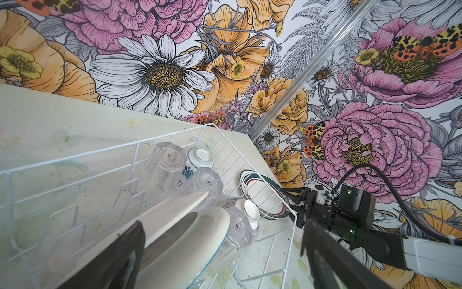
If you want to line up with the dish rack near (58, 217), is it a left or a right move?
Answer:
left
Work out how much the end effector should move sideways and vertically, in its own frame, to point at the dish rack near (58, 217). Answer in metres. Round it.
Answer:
left 0.25; down 0.12
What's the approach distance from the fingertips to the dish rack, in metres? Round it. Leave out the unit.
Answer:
0.11
